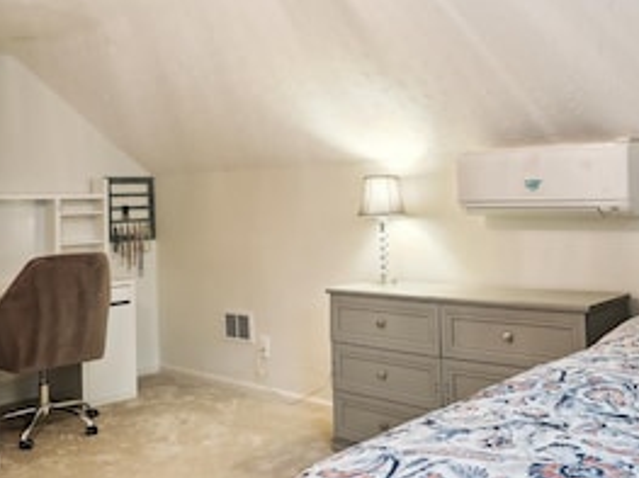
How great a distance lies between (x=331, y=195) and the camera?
4367 millimetres

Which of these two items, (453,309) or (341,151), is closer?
(453,309)

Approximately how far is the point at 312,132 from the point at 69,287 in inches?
57.3

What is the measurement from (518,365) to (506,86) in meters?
1.15

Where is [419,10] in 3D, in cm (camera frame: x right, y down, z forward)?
(40, -90, 297)

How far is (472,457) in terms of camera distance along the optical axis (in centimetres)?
135

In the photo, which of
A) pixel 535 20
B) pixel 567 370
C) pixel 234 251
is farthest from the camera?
pixel 234 251

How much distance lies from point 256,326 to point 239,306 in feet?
0.61

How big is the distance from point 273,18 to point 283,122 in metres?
0.83

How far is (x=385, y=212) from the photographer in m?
3.82

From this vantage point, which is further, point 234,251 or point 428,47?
point 234,251

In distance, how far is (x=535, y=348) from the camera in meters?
3.00

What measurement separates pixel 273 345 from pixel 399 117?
1741 millimetres

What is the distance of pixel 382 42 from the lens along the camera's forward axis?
127 inches

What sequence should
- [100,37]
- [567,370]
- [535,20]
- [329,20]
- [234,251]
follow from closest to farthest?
[567,370] → [535,20] → [329,20] → [100,37] → [234,251]

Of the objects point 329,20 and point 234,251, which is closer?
point 329,20

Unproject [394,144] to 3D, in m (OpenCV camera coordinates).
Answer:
(0.39, -0.49, 3.91)

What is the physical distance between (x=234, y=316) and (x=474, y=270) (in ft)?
5.91

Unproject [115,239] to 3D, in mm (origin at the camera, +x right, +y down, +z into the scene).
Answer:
(-1325, -10, 5235)

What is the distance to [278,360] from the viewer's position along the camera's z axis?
470 centimetres

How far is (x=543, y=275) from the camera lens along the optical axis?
348 cm

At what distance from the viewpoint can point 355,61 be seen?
3.43 metres

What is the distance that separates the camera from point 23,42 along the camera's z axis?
4501 mm
